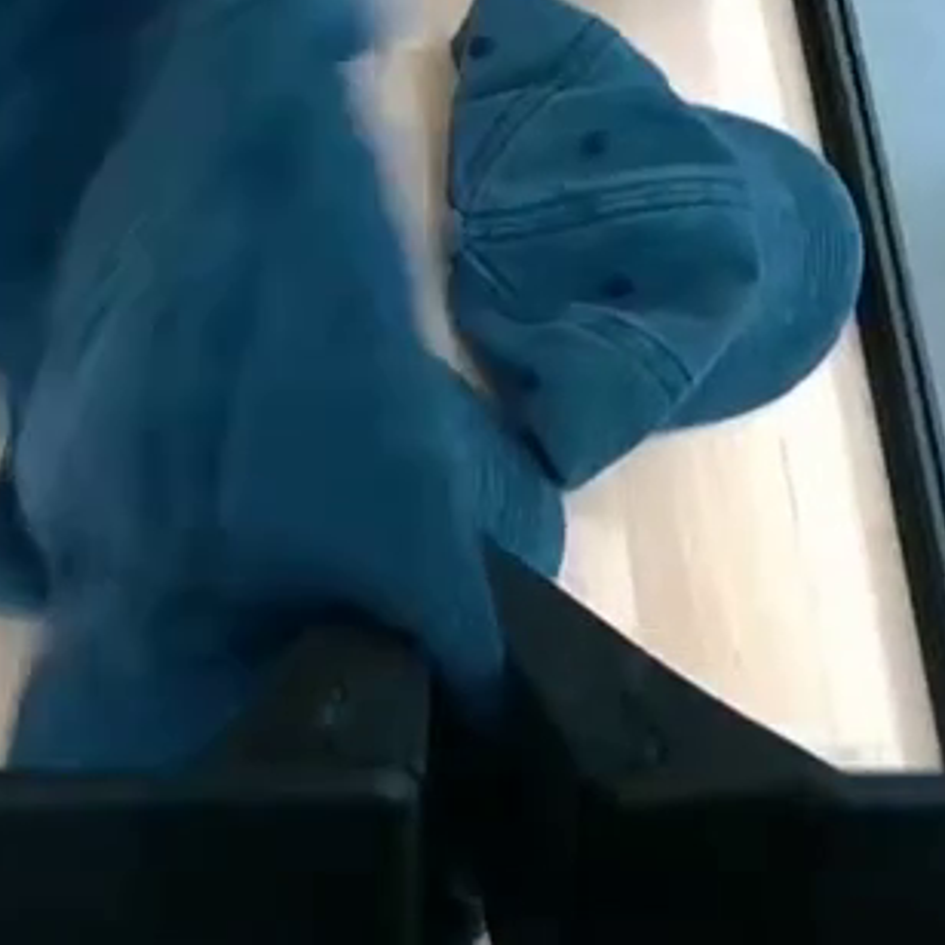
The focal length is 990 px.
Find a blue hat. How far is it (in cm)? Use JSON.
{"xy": [655, 256], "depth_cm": 37.7}
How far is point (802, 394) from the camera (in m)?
0.465
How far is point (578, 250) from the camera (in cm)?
37.9
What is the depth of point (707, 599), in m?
0.418
